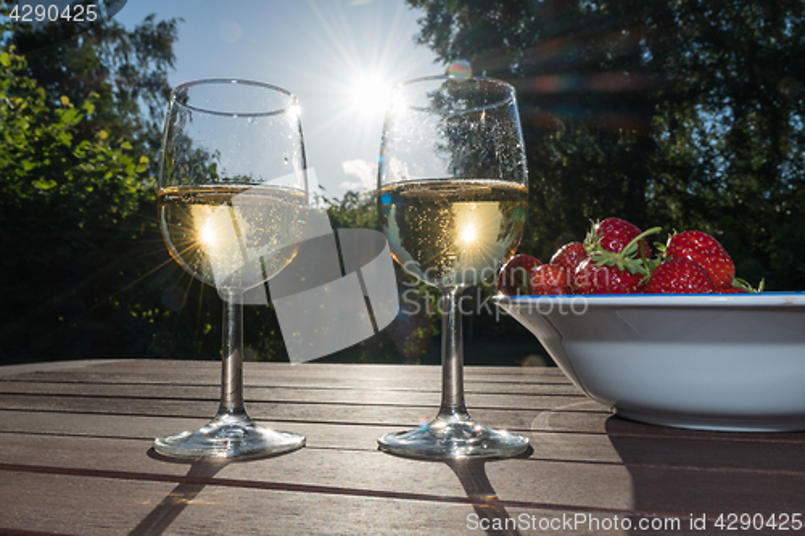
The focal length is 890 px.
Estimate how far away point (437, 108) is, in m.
0.42
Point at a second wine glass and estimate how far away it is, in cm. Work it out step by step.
Location: (453, 226)
Edge pixels: (453, 78), (453, 457)
Size in the image = 457 − 78 = 379 px
Actual size ≈ 17.9 cm
Distance = focal length × actual size ÷ size in the image = 890 × 17.9 ÷ 379 = 42.0 cm
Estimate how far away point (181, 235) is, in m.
0.41
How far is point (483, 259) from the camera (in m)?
0.42
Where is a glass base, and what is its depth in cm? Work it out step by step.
Location: (229, 440)
Edge pixels: (153, 443), (303, 437)
Size in the image = √((303 − 153)² + (443 − 437)²) = 150 px
Actual size ≈ 6.4 cm
Distance = focal length × actual size ÷ size in the image = 890 × 6.4 ÷ 150 = 38.0 cm
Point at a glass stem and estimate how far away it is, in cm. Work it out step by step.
Location: (451, 356)
Edge pixels: (451, 288), (453, 419)
Size in the image = √((453 − 451)² + (419 − 288)²) = 131 px
Actual size ≈ 5.9 cm
Distance = focal length × actual size ÷ size in the image = 890 × 5.9 ÷ 131 = 40.1 cm
